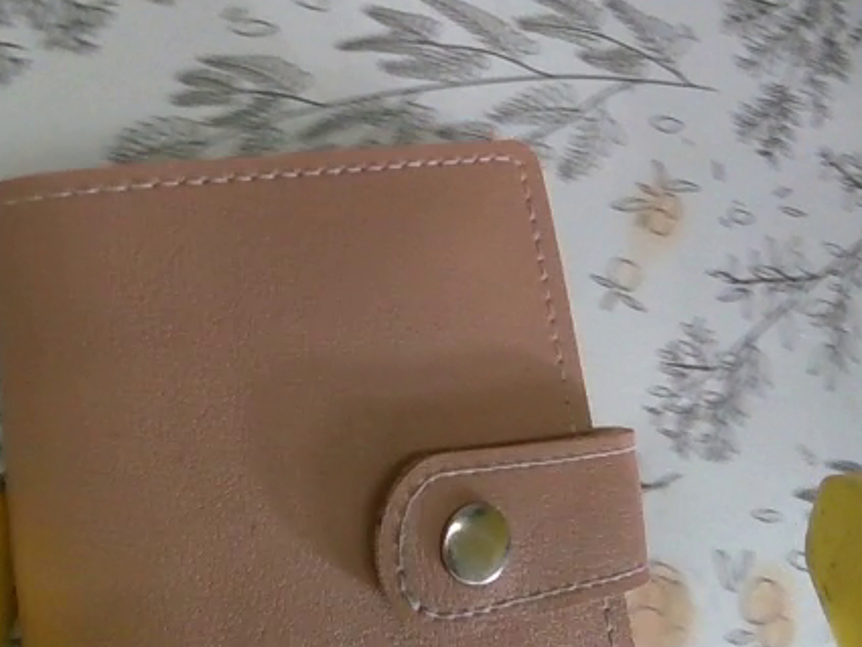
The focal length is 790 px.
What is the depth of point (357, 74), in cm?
12.4
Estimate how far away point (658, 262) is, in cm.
14.2
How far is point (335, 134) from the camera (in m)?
0.121
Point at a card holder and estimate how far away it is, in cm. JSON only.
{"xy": [274, 418], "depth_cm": 9.6}
